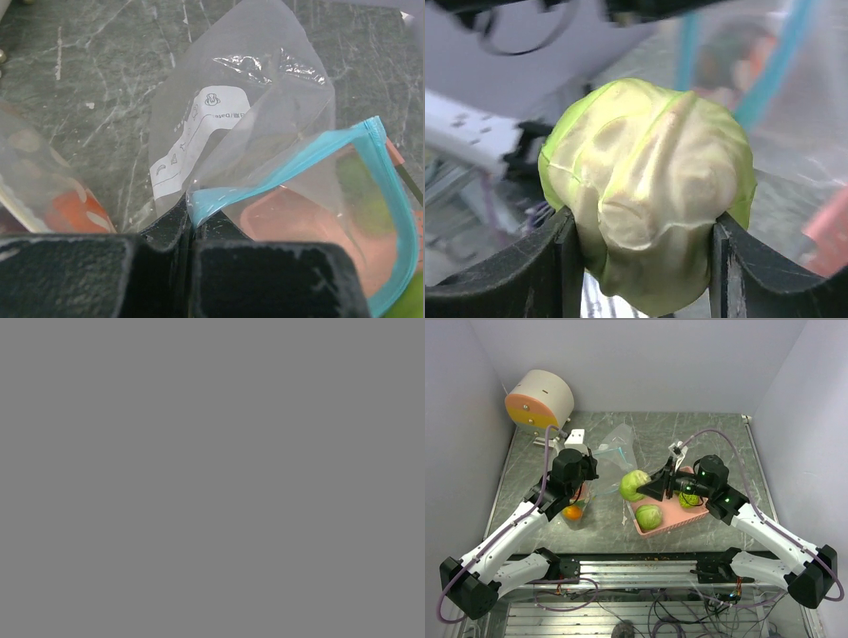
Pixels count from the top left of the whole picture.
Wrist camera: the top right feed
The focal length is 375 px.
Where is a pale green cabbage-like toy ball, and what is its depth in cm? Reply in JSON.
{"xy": [649, 176], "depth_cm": 11.1}
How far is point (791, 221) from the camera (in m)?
0.407
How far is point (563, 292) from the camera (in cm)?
9.0
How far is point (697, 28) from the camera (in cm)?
25.5
